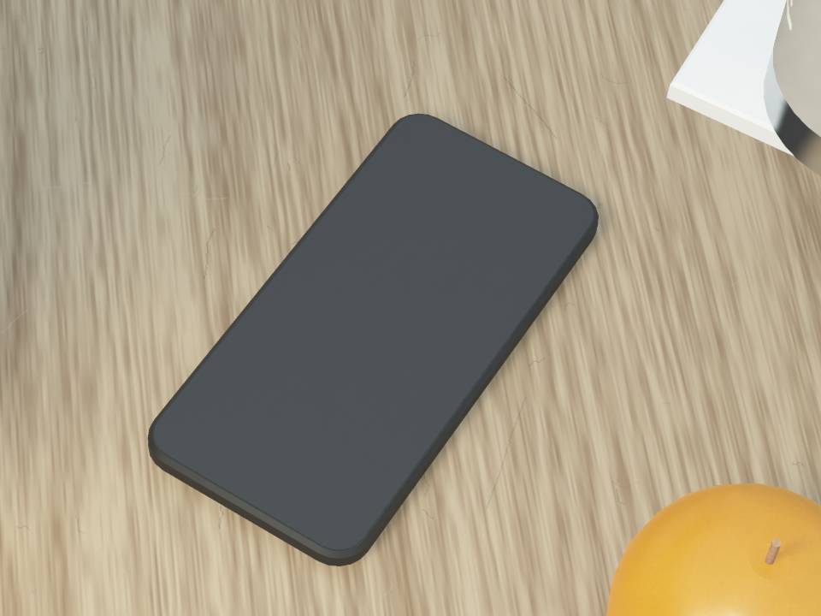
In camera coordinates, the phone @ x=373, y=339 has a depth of 777 millimetres.
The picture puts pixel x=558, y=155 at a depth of 833 millimetres.
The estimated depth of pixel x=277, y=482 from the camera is 746 millimetres.
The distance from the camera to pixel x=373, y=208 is 806 millimetres.
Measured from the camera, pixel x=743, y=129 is 715 millimetres away.
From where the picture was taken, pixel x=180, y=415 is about 757 millimetres away.
